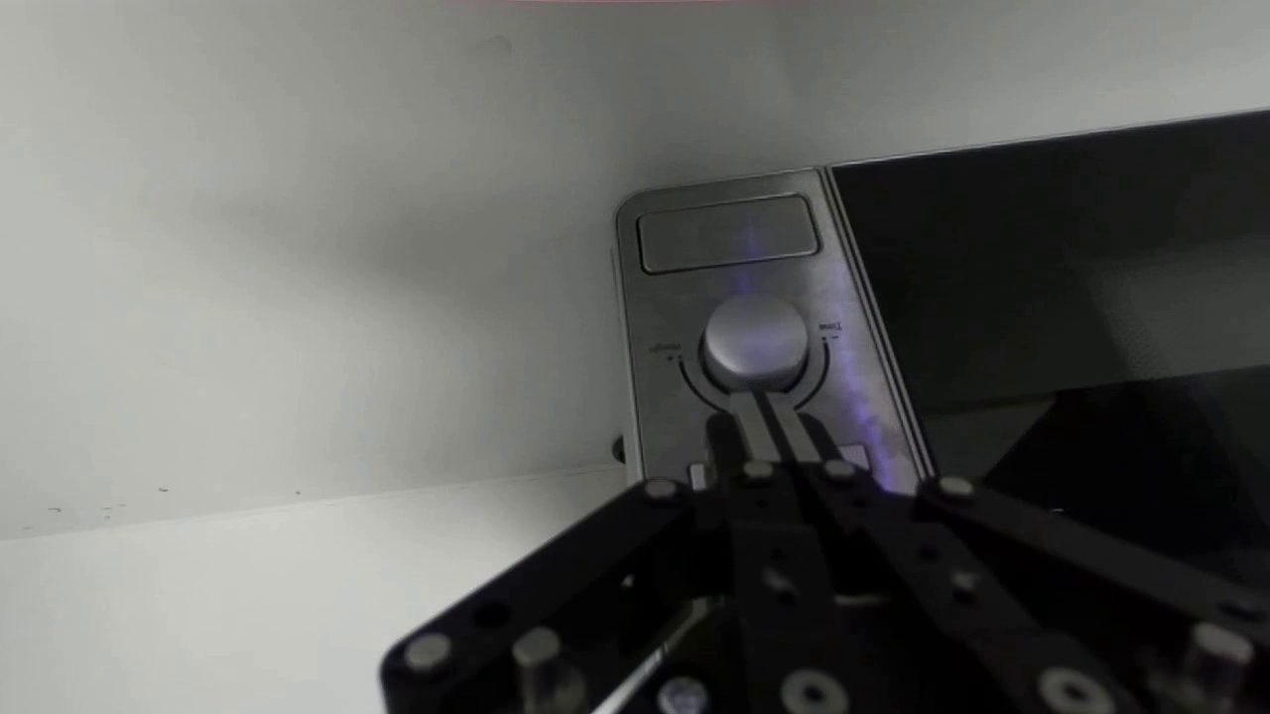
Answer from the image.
farthest of the rectangular button located at (729, 234) and the round knob located at (756, 328):
rectangular button
the rectangular button located at (729, 234) end-to-end length (cm):
5.9
the rectangular button located at (729, 234)–the round knob located at (756, 328) distance (cm):
4.7
